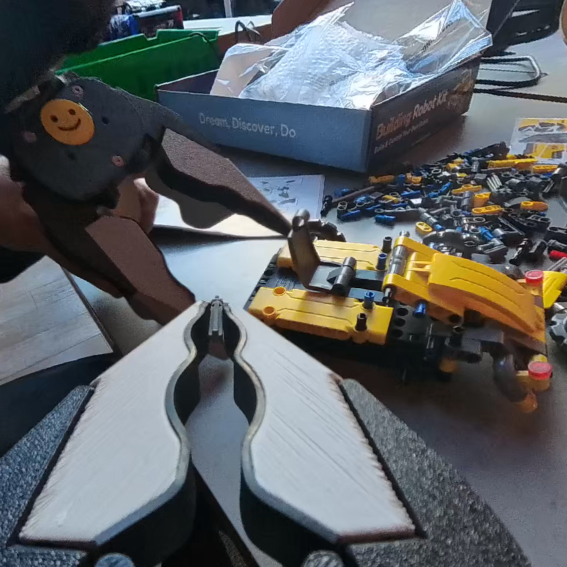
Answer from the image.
The point at (388, 41) sits 62 cm from the camera.
Weighing the point at (76, 178) against the point at (458, 79) for camera distance, the nearer is the point at (76, 178).
Checking the point at (566, 470) against the point at (62, 416), the farther from the camera turns out to be the point at (566, 470).
Of the point at (53, 403) and the point at (62, 135), nearest the camera position is the point at (62, 135).
